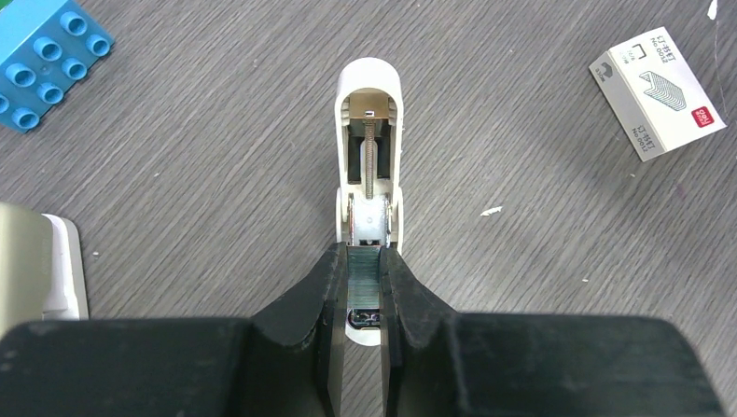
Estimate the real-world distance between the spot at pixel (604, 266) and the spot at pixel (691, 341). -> approximately 1.9 inches
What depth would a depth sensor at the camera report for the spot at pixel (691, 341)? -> approximately 6.9 inches
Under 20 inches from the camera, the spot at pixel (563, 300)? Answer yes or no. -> yes
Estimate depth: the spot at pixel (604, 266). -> approximately 7.1 inches
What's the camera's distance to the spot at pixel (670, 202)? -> approximately 7.3 inches
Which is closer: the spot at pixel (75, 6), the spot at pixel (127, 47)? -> the spot at pixel (75, 6)
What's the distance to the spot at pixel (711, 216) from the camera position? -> approximately 7.3 inches
